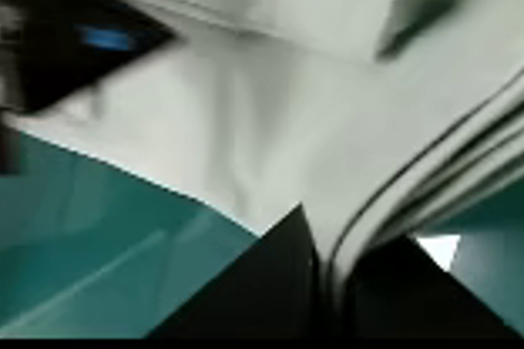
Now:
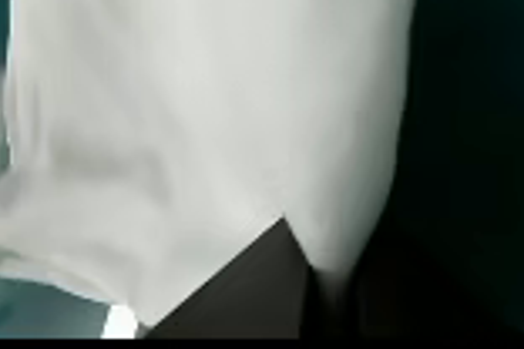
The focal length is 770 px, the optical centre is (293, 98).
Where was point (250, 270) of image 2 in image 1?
on the gripper
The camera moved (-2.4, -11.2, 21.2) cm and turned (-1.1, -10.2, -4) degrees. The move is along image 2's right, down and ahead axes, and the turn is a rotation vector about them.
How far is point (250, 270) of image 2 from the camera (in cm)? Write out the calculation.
Match in image 1: it moves with the camera, so can't triangulate
Depth by eye ≈ 12.7 cm
